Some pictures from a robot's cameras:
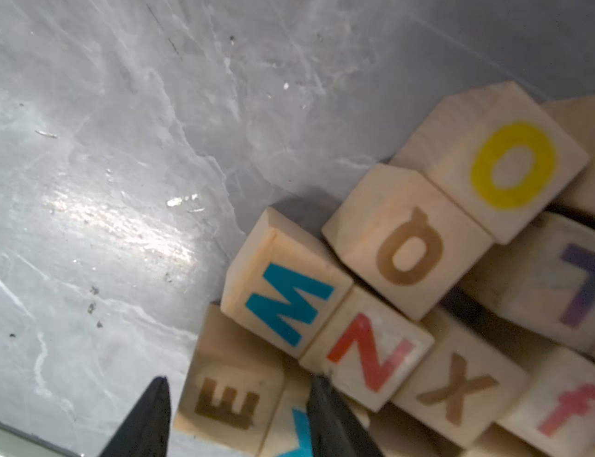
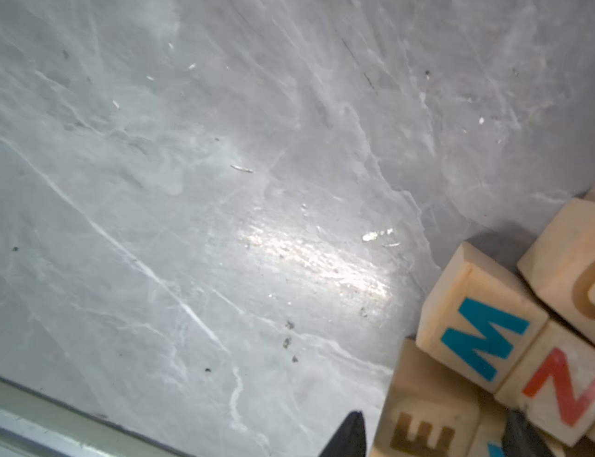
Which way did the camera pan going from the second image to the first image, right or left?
right
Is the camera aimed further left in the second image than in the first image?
yes
